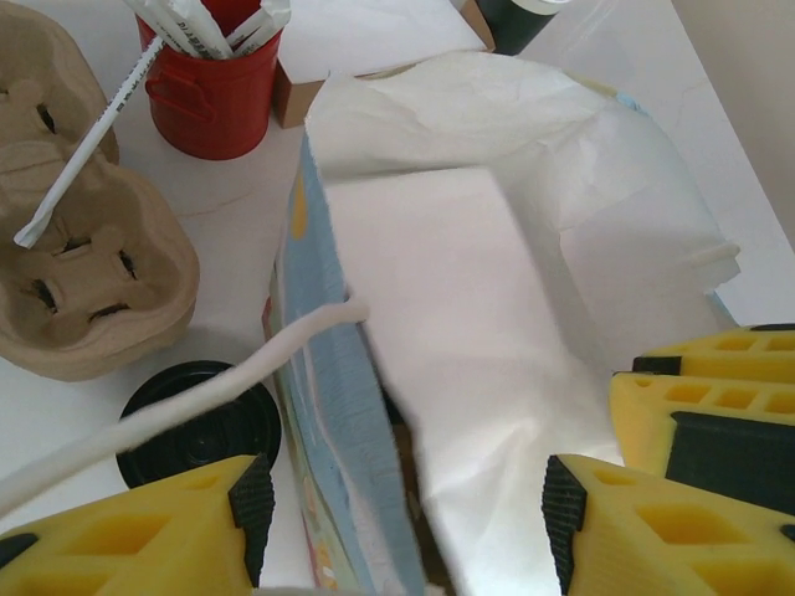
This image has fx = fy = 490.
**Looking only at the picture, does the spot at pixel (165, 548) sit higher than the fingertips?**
no

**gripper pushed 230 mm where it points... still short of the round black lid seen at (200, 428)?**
no

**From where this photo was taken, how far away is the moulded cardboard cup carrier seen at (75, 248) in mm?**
288 mm

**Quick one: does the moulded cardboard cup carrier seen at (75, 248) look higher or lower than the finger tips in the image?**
higher

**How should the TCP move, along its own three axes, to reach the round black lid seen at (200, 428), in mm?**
left by 123 mm, down by 128 mm, forward by 161 mm

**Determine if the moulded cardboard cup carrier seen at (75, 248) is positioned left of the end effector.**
yes

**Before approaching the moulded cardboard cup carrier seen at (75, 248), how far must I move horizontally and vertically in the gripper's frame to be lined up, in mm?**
left by 195 mm, down by 27 mm

